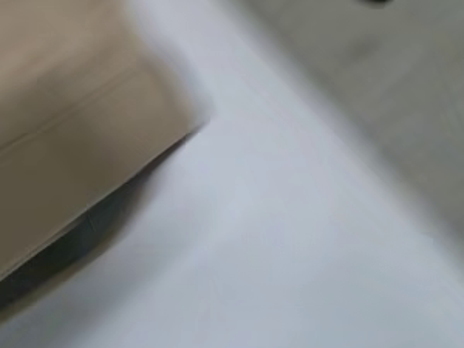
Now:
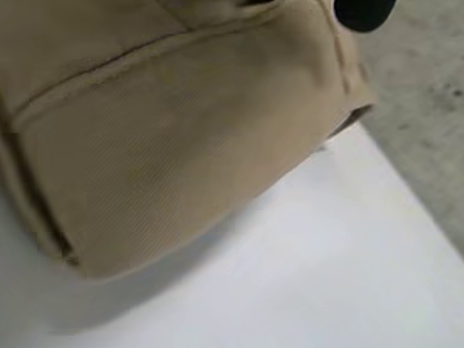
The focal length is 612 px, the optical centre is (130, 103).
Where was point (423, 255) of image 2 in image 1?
[323, 198]
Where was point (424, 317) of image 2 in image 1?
[319, 250]
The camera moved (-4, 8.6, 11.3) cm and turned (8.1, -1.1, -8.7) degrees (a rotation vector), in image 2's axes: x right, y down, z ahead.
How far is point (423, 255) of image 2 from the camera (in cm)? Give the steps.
In image 1: (323, 198)
Lens distortion: small
With the camera's turn undone = (323, 198) rotated by (-8.1, 1.1, 8.7) degrees = (319, 321)
Parallax in x = 319 - 423 = -104 px
Pixels from centre = 319 - 130 = 189 px
Depth = (focal length · move right - pixels from centre · move ahead) / parallax = (612 · (-4) - 189 · 11.3) / (-104) = (-2448 - 2135.7) / (-104) = -4583.7 / (-104) = 44.1 cm
